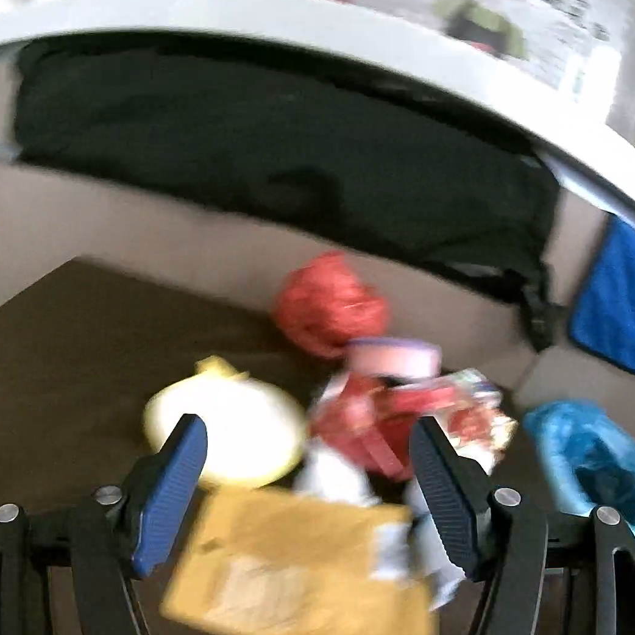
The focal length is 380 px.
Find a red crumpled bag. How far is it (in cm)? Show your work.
Pixel: (330, 300)
Edge pixels: (293, 343), (362, 281)
Apparent size = sqrt((362 - 293)^2 + (343 - 281)^2) = 93 px
Physical size: about 9.0 cm
Depth = focal length * physical size / apparent size = 380 * 9.0 / 93 = 36.8 cm
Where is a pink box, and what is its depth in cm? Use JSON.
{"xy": [391, 354], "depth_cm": 30.6}
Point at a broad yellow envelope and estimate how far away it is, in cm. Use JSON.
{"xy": [306, 580], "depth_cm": 17.3}
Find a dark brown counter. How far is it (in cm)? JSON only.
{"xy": [1, 373], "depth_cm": 22.8}
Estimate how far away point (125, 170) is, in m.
0.354
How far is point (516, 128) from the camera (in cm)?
29.3
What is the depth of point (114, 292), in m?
0.373
